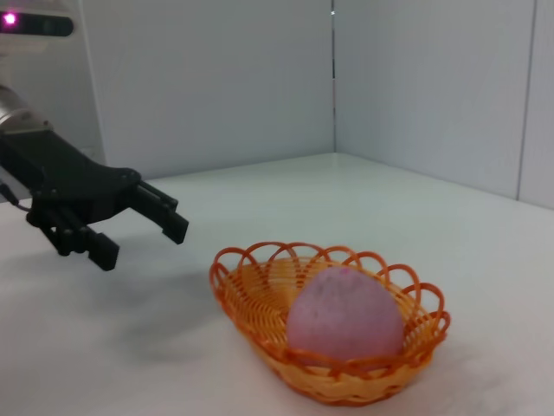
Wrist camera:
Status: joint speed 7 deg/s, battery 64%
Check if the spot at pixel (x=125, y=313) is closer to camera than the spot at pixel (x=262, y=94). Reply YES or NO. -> YES
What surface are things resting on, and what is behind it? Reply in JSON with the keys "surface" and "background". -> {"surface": "smooth white surface", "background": "plain pale grey panels"}
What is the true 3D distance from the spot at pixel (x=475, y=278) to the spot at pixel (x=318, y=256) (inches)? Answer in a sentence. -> The segment joining the spot at pixel (x=475, y=278) and the spot at pixel (x=318, y=256) has a length of 5.3 inches.
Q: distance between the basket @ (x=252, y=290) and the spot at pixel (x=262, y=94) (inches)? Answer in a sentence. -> In the real scene, the basket @ (x=252, y=290) and the spot at pixel (x=262, y=94) are separated by 22.5 inches, point to point.
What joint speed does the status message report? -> 7 deg/s.
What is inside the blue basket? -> The basket is orange, not blue; it holds a round pinkish object.
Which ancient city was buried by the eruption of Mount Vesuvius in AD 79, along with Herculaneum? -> Pompeii was buried by the eruption along with Herculaneum.
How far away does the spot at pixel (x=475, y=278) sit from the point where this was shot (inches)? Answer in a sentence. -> Relative to the camera, the spot at pixel (x=475, y=278) sits at a depth of 16.8 inches.
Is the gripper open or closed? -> Open.
